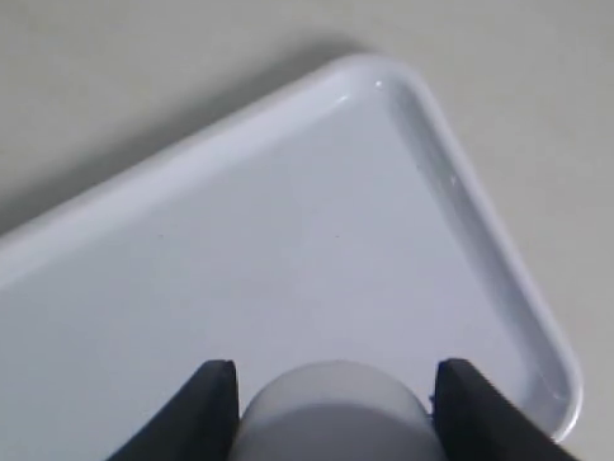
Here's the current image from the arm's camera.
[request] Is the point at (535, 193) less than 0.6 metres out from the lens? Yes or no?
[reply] yes
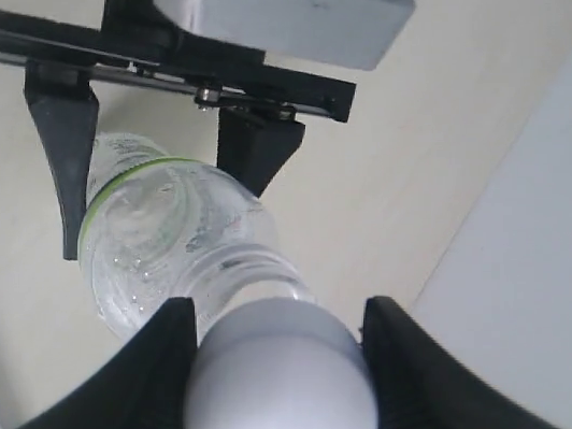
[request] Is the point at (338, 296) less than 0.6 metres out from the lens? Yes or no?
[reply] yes
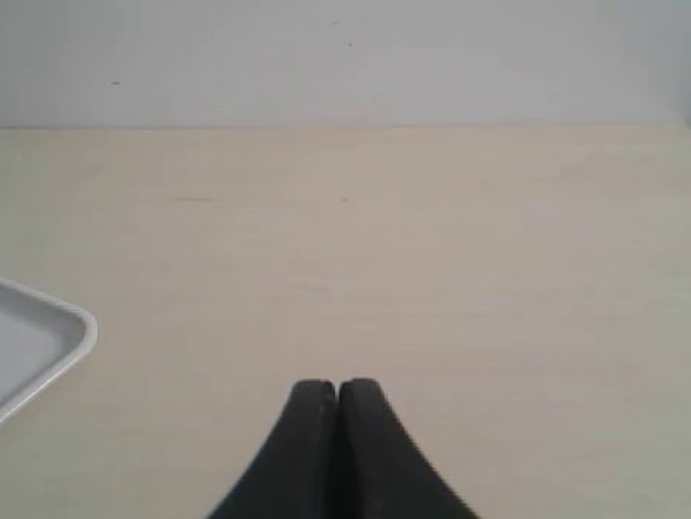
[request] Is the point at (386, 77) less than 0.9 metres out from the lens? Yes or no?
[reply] yes
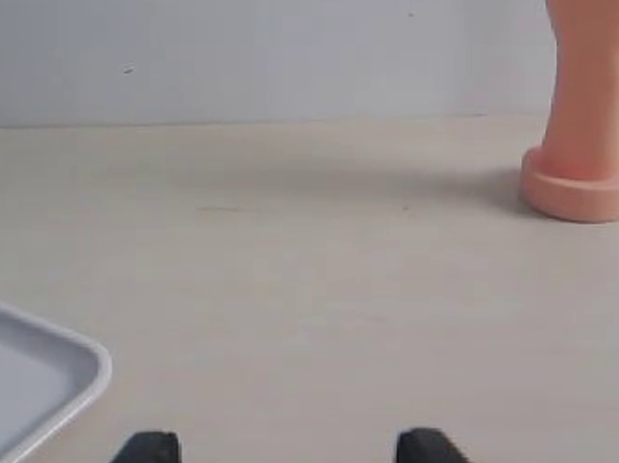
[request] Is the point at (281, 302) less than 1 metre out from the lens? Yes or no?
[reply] yes
